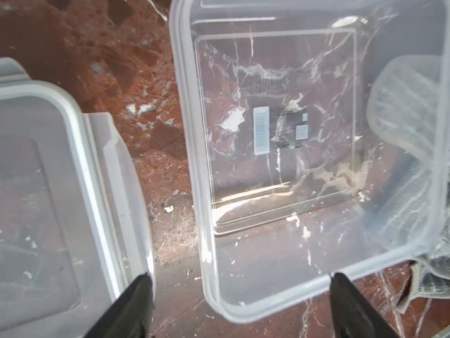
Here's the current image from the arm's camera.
> Tell the distance of the fingers tips to the barcode sticker seen at (261, 141).
Roughly 12.5cm
